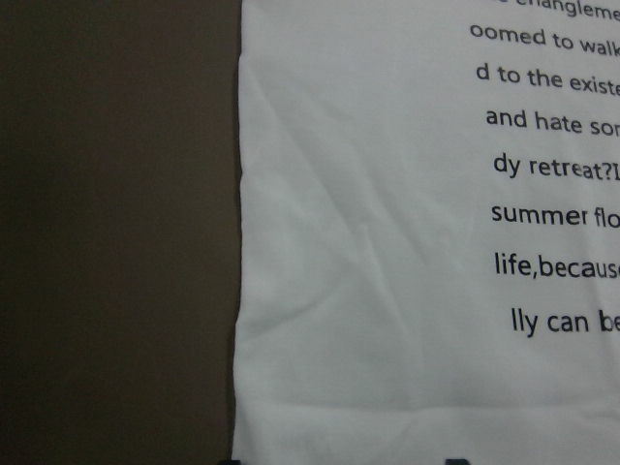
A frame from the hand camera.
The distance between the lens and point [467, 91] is 0.203 m.
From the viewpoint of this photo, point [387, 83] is 0.196 m away.
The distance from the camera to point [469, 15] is 0.213 m.
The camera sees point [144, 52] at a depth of 0.180 m.
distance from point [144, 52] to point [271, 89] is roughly 0.052 m
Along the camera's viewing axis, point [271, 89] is 0.185 m out.
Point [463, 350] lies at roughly 0.173 m from the camera.
